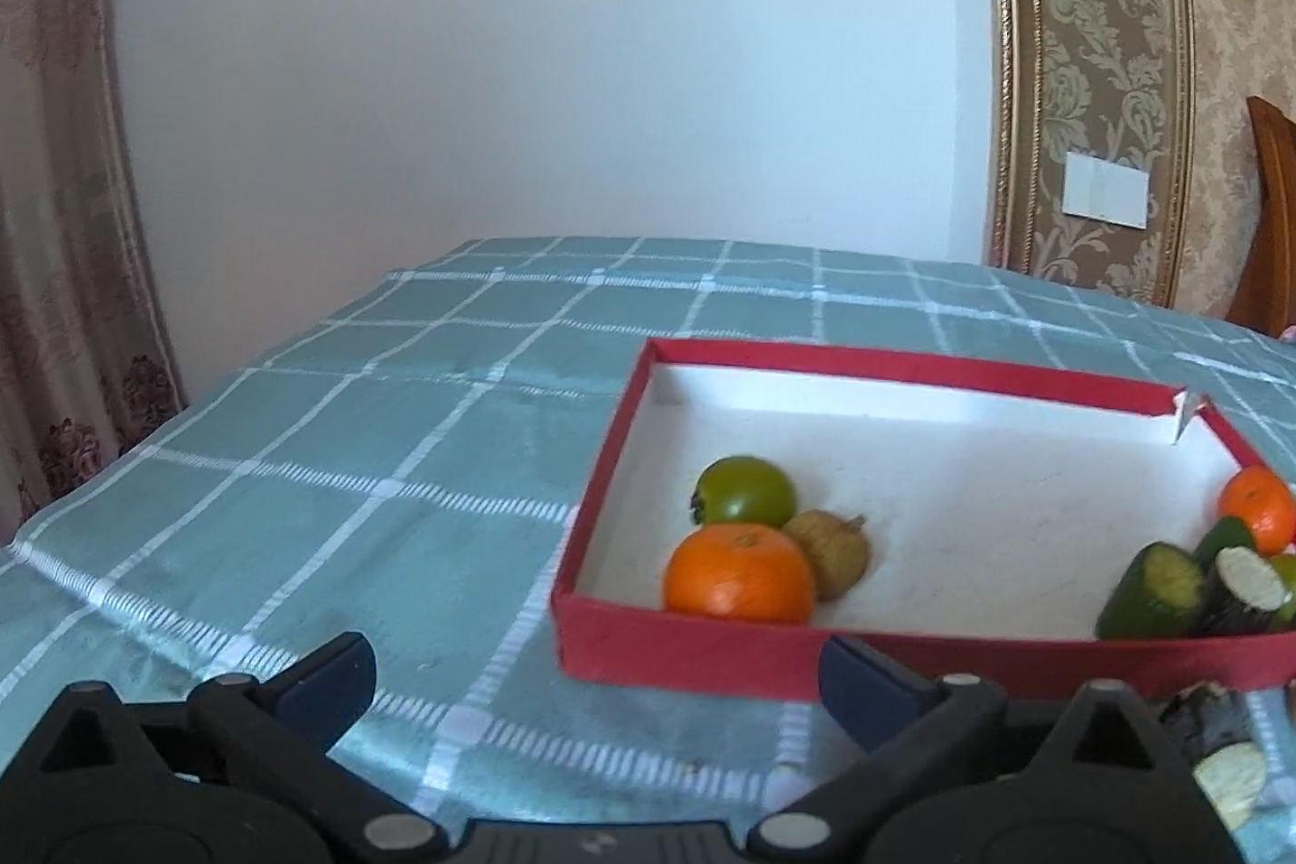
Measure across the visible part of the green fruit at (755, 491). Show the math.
True span ~ 3.5 cm
Edges: (695, 489), (795, 493)
Apparent span = sqrt((795 - 695)**2 + (493 - 489)**2) = 100 px
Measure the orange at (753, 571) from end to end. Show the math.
True span ~ 4.1 cm
Edges: (668, 565), (812, 576)
Apparent span = sqrt((812 - 668)**2 + (576 - 565)**2) = 144 px
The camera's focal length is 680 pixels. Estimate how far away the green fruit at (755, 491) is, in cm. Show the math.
Depth = focal length * true span / apparent span = 680 * 3.5 / 100 = 23.8 cm
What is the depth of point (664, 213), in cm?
83.6
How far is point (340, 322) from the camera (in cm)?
50.1
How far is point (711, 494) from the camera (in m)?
0.222
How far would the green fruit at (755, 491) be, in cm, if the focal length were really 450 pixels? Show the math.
Depth = focal length * true span / apparent span = 450 * 3.5 / 100 = 15.8 cm
